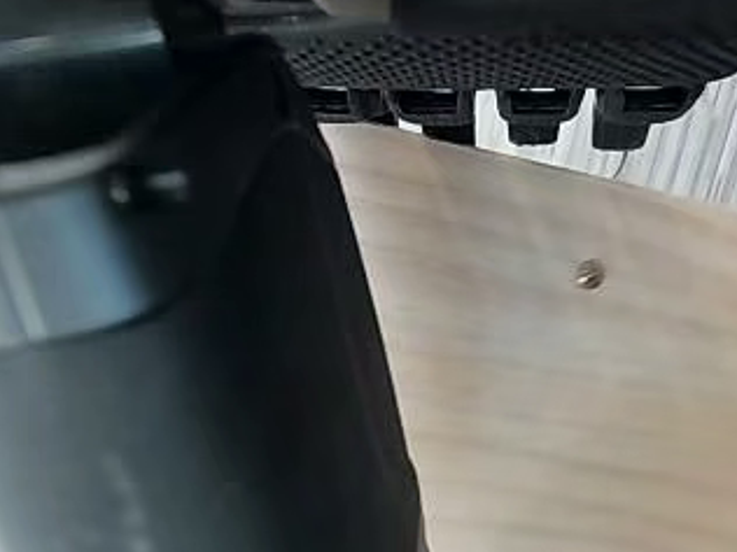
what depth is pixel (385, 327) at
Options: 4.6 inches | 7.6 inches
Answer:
7.6 inches
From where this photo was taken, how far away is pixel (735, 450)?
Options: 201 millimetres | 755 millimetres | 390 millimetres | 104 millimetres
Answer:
201 millimetres
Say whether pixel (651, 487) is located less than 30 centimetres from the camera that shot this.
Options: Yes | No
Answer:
Yes
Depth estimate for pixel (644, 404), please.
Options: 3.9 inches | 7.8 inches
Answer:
7.8 inches
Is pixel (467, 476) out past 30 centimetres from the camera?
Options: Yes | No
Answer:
No
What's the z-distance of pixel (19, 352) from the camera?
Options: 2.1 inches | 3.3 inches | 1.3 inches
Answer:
2.1 inches
